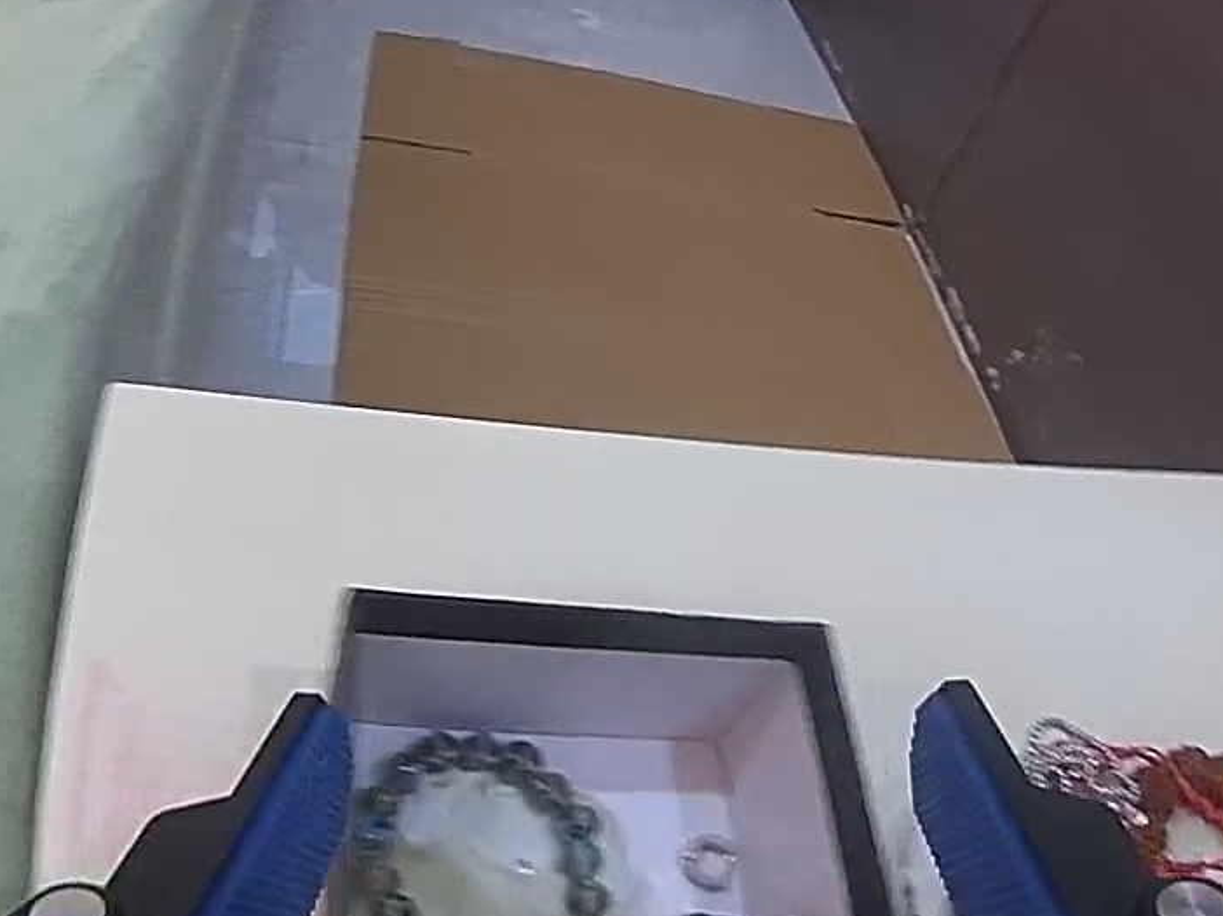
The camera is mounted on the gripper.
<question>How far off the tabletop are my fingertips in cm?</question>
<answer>12.4</answer>
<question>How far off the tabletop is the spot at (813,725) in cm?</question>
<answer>5.1</answer>
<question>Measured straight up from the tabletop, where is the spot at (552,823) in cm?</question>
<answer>0.0</answer>
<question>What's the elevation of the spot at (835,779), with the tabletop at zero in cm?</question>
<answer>5.1</answer>
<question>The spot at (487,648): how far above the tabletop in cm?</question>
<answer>4.5</answer>
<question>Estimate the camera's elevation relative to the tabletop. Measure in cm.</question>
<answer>23.9</answer>
